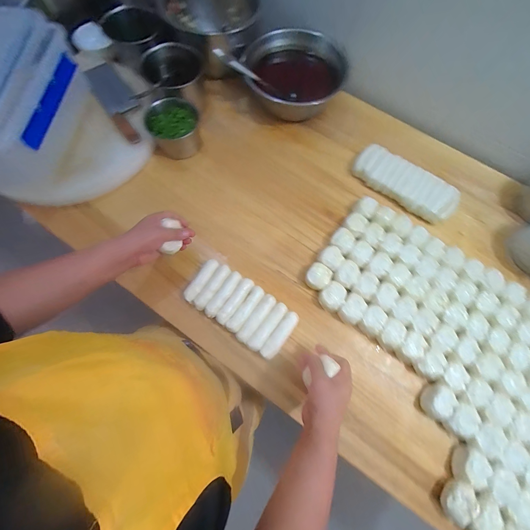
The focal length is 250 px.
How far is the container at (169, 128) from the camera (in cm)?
62.2
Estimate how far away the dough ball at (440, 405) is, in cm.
47.4
